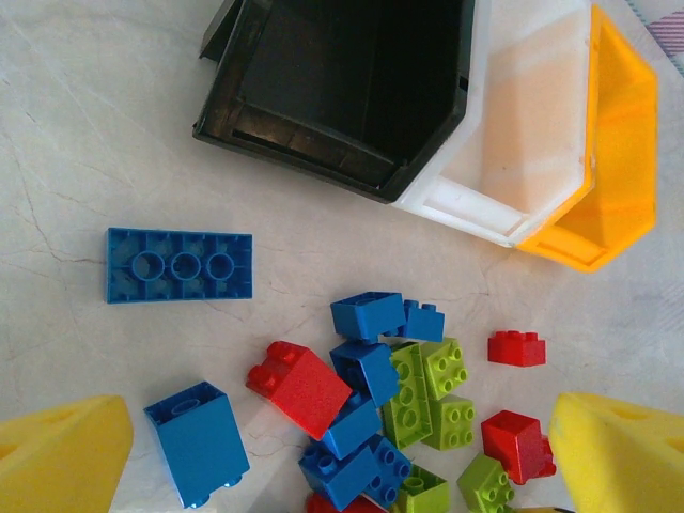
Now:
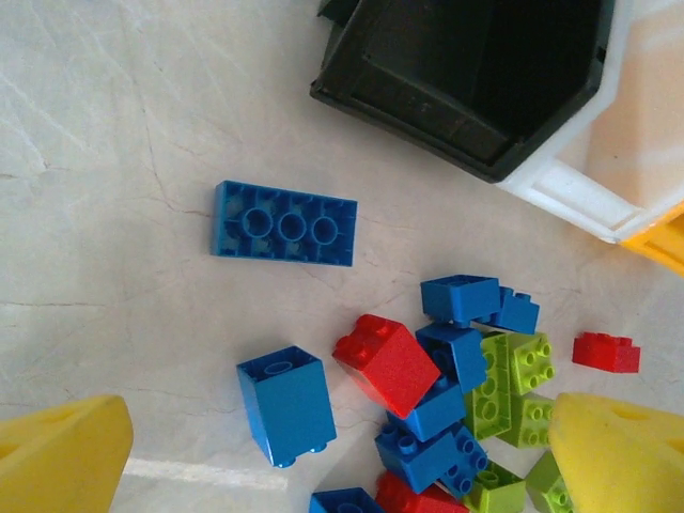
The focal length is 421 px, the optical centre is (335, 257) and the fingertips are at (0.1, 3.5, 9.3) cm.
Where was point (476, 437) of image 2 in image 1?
[398, 446]
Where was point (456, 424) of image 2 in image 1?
[376, 437]
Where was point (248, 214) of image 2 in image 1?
[138, 258]
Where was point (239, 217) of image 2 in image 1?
[130, 262]
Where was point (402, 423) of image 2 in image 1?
[321, 444]
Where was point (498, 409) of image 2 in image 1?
[419, 416]
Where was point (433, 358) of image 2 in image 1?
[345, 376]
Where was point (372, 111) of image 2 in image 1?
[256, 147]
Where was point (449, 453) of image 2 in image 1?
[369, 466]
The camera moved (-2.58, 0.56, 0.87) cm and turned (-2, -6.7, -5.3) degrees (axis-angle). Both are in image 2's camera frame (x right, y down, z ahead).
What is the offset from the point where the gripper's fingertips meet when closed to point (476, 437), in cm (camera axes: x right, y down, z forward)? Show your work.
In image 1: (398, 446)
Lens distortion: small
Without the rotation = (398, 446) rotated by (2, 6.7, 5.3) degrees = (431, 440)
Disparity in x = 431 - 476 = -45 px
Pixels from centre = 431 - 335 = 96 px
Depth = (focal length * move right - pixels from centre * move ahead) / disparity = (421 * (-2.58) - 96 * 0.87) / (-45) = (-1086.18 - 83.52) / (-45) = -1169.7 / (-45) = 26.0 cm
Right of the camera = (x - centre x) * depth / focal length = (476 - 335) * 26.0 / 421 = 8.7 cm
Down from the camera = (y - centre y) * depth / focal length = (437 - 257) * 26.0 / 421 = 11.1 cm
Offset = (right, down, depth) - fingertips = (8.7, 11.1, 26.0) - (0.1, 3.5, 9.3) = (8.6, 7.6, 16.7) cm
Would the fingertips close on that exact spot? no
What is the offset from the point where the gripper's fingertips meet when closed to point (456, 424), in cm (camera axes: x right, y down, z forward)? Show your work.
In image 1: (376, 437)
Lens distortion: small
Without the rotation = (376, 437) rotated by (2, 6.7, 5.3) degrees = (409, 428)
Disparity in x = 409 - 456 = -47 px
Pixels from centre = 409 - 335 = 74 px
Depth = (focal length * move right - pixels from centre * move ahead) / disparity = (421 * (-2.58) - 74 * 0.87) / (-47) = (-1086.18 - 64.38) / (-47) = -1150.56 / (-47) = 24.5 cm
Right of the camera = (x - centre x) * depth / focal length = (456 - 335) * 24.5 / 421 = 7.0 cm
Down from the camera = (y - centre y) * depth / focal length = (424 - 257) * 24.5 / 421 = 9.7 cm
Offset = (right, down, depth) - fingertips = (7.0, 9.7, 24.5) - (0.1, 3.5, 9.3) = (6.9, 6.2, 15.2) cm
Would the fingertips close on that exact spot? no
